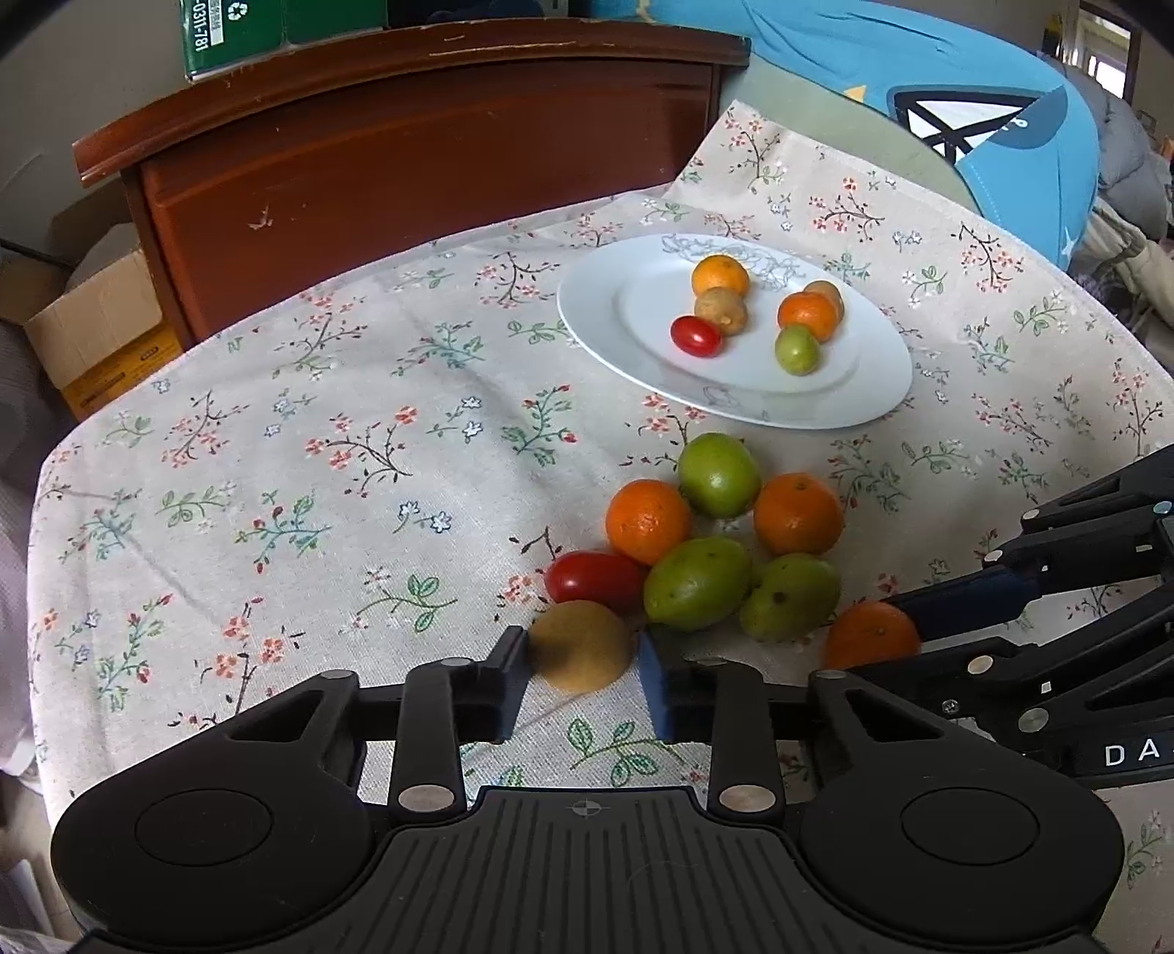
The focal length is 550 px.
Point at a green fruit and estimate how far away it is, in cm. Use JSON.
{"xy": [698, 584], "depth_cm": 16.0}
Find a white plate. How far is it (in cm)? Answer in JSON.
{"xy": [621, 296], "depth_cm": 30.2}
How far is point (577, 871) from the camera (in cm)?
4.5
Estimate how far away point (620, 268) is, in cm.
31.9
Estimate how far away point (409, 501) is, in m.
0.209
